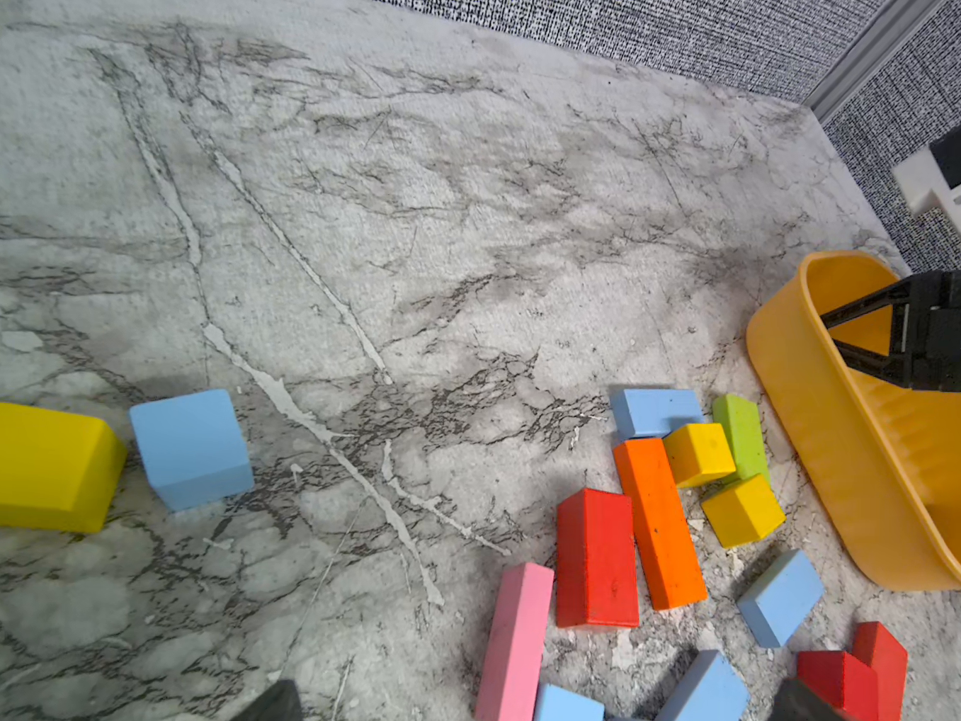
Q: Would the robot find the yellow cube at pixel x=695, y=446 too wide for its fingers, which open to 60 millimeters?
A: No
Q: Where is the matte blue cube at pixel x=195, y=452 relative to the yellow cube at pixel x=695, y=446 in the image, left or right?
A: Left
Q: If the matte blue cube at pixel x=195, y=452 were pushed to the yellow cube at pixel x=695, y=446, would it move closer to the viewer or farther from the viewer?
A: Farther
